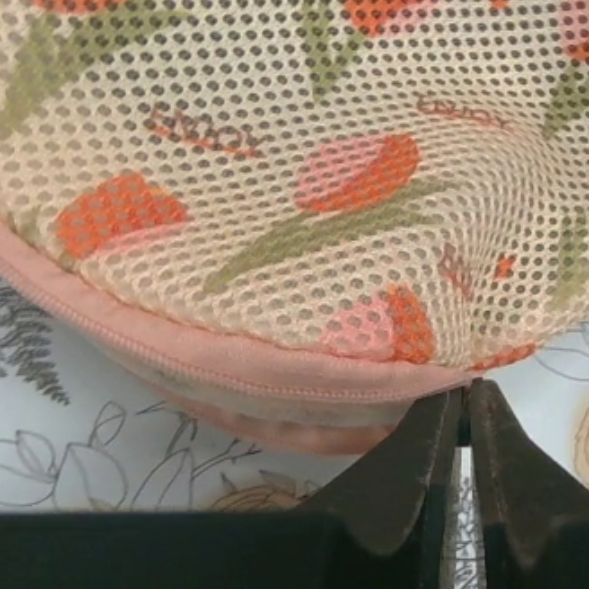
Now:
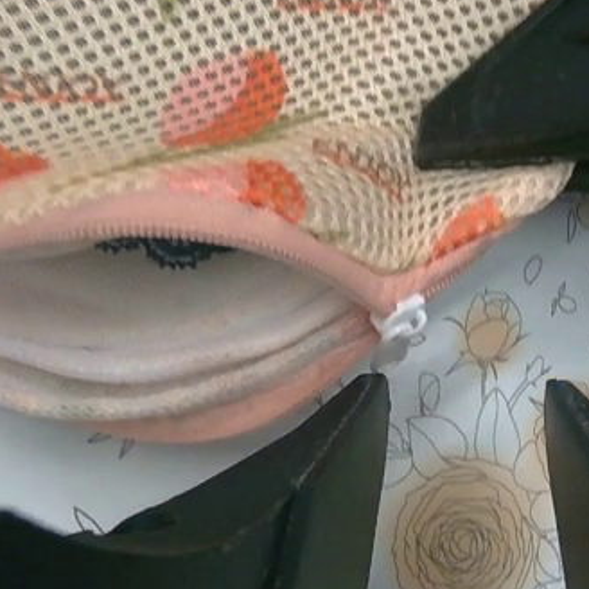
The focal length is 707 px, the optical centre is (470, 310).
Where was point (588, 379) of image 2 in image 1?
out of view
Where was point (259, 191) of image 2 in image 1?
moved
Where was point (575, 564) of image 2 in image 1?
on the gripper
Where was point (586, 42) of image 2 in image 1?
moved
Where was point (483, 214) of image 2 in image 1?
moved
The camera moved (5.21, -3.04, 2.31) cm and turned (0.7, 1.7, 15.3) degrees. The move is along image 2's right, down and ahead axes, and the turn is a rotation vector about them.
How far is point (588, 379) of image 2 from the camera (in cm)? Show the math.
Same point in image 1: out of view, so can't triangulate
Estimated depth ≈ 19.8 cm
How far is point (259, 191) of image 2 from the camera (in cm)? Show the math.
Same point in image 1: it moved, so can't triangulate
Estimated depth ≈ 11.9 cm
